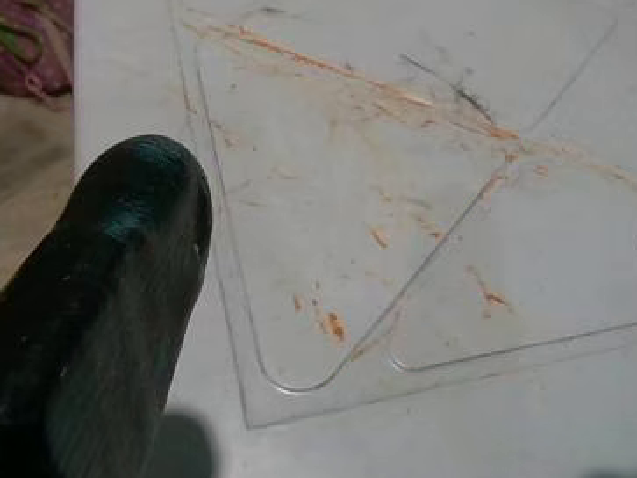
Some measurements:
Check: the surface at (271,387) nearer than 7 cm to camera? Yes or no? no
Based on this photo, what's the distance between the surface at (164,21) and the surface at (565,120)? I need it in cm. Digits only. 13.8
how far between the surface at (116,213) and the surface at (271,387)
I need it in cm. Digits only. 7.9
Based on this photo, what's the distance between the surface at (4,69) and the surface at (269,143)? I need it in cm. Digits only. 109.3
Identify the one closer to the camera: the surface at (4,69) or the surface at (116,213). surface at (116,213)
